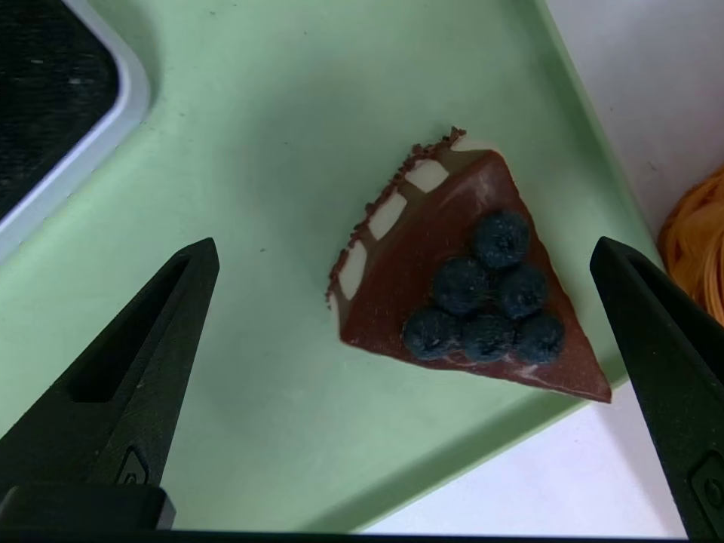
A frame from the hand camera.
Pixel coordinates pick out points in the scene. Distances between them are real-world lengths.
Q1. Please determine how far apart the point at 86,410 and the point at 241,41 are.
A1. 12.6 centimeters.

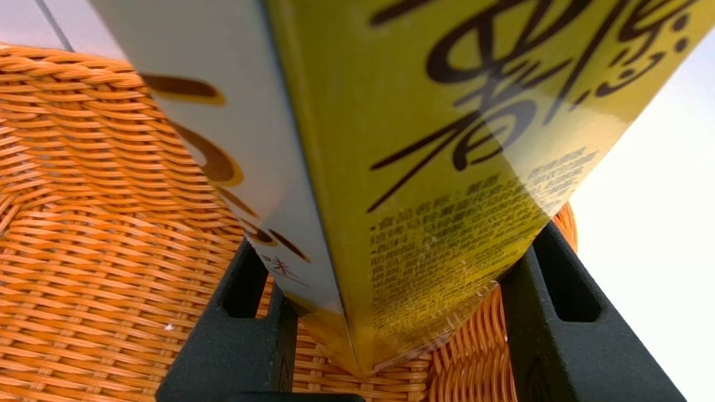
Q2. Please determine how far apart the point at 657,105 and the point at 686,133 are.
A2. 2.8 centimeters.

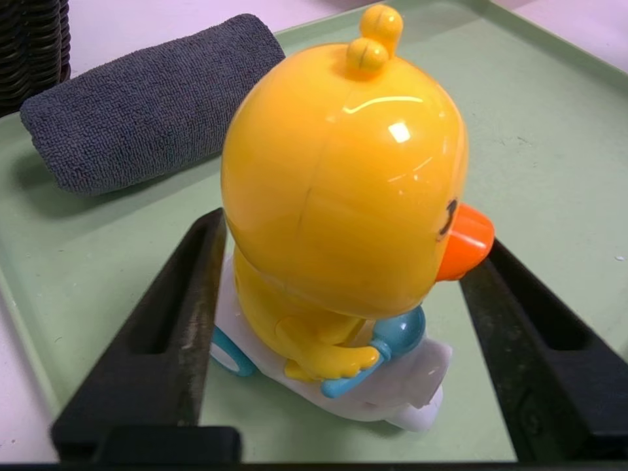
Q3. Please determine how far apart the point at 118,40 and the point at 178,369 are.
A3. 27.8 centimeters.

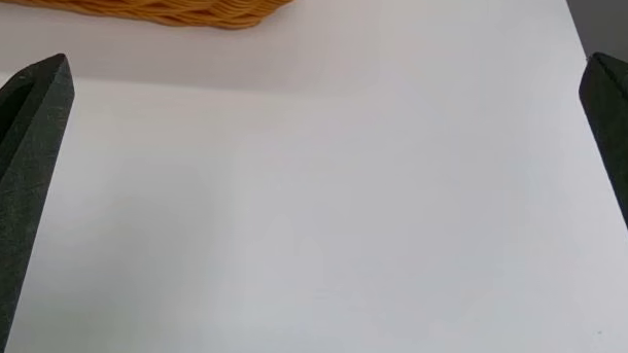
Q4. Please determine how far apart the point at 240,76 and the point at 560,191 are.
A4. 19.4 centimeters.

